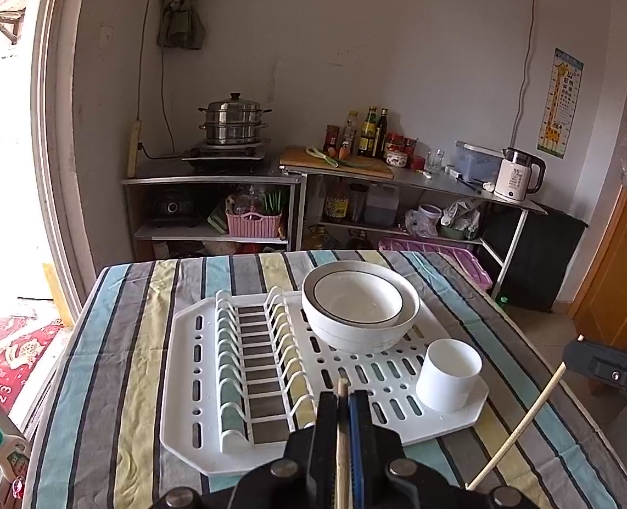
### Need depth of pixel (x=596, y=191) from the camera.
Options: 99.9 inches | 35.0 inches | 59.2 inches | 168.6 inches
59.2 inches

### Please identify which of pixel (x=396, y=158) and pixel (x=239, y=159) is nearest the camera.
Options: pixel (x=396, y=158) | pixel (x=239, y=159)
pixel (x=239, y=159)

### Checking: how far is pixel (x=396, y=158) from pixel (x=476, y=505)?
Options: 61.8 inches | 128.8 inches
61.8 inches

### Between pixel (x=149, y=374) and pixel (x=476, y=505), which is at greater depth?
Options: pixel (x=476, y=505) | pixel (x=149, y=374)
pixel (x=149, y=374)

